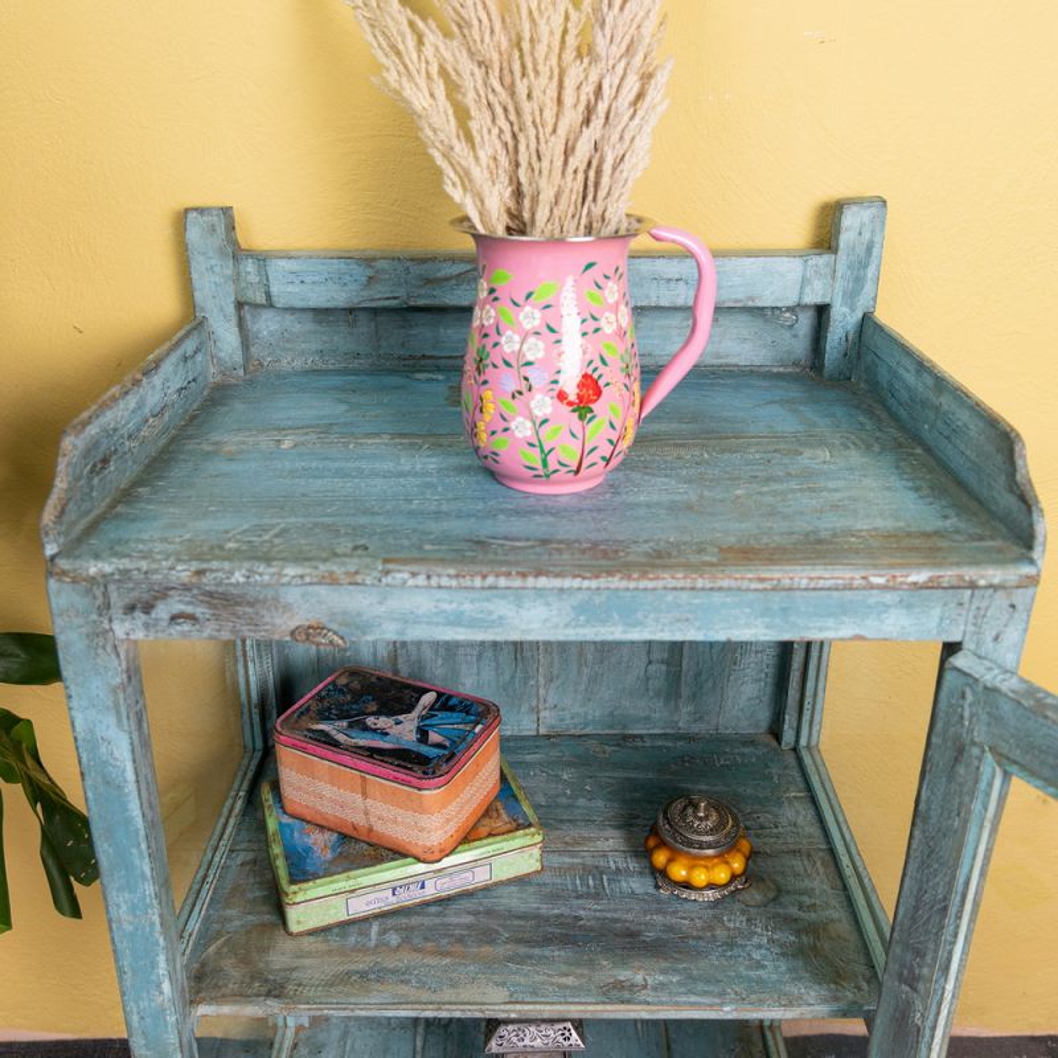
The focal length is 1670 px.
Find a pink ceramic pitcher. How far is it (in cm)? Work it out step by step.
Pixel: (564, 355)
Edge pixels: (513, 487), (635, 217)
Apparent size = sqrt((635 - 513)^2 + (487 - 217)^2) = 296 px
True size: about 19.9 cm
Distance from the camera = focal length * true size / apparent size = 1670 * 19.9 / 296 = 112.3 cm
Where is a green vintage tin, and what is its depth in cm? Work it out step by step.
Pixel: (385, 873)
Edge pixels: (277, 878), (541, 844)
Apparent size = sqrt((541 - 277)^2 + (878 - 844)^2) = 266 px
True size: about 20.6 cm
Distance from the camera = focal length * true size / apparent size = 1670 * 20.6 / 266 = 129.3 cm
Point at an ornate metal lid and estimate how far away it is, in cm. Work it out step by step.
Pixel: (698, 825)
Edge pixels: (657, 819), (741, 831)
Apparent size = sqrt((741 - 657)^2 + (831 - 819)^2) = 85 px
True size: about 6.6 cm
Distance from the camera = focal length * true size / apparent size = 1670 * 6.6 / 85 = 129.7 cm
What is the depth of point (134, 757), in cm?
110.9
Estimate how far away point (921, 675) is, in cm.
151.3
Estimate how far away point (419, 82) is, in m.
1.108
